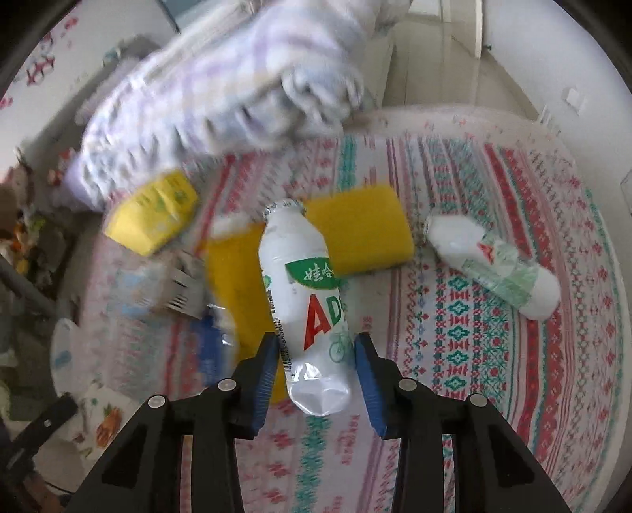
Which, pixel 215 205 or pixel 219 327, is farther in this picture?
pixel 215 205

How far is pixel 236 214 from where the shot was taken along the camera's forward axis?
0.228m

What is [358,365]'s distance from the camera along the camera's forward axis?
4.01 inches

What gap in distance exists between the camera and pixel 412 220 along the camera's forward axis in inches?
7.27

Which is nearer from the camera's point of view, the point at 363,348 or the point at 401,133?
the point at 363,348

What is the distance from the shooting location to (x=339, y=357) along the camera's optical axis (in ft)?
0.339

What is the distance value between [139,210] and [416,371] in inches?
11.95

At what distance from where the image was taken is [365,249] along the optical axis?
0.524 ft

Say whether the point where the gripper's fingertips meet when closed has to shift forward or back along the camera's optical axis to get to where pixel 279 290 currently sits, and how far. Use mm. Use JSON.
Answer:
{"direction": "back", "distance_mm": 19}

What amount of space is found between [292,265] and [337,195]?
0.299 ft

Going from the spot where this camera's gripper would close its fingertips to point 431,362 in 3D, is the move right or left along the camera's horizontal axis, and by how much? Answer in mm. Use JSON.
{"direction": "right", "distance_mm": 76}

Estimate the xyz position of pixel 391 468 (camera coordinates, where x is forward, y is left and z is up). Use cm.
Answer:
(12.3, -5.1, -13.0)

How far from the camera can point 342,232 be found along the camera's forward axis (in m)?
0.165

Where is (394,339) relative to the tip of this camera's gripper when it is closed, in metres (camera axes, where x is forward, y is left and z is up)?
(0.028, -0.051, -0.005)

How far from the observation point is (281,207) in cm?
12.3

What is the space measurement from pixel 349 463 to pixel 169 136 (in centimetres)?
36.4

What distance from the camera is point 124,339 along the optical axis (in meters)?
0.216

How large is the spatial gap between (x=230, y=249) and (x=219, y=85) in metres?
0.168

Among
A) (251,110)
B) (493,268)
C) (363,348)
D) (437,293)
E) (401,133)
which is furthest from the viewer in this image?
(401,133)

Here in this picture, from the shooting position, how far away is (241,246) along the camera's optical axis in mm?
158

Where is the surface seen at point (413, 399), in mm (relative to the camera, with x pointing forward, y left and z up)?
(67, -31, -39)

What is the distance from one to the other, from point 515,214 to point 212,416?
25.5 cm

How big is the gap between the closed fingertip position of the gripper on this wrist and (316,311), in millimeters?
32

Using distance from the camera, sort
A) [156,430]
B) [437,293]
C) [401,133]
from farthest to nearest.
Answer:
[401,133]
[437,293]
[156,430]

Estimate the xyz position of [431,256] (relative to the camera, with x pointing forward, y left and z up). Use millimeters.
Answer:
(171, -87, 17)

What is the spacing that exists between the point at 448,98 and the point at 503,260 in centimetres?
107.6

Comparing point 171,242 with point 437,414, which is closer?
point 437,414
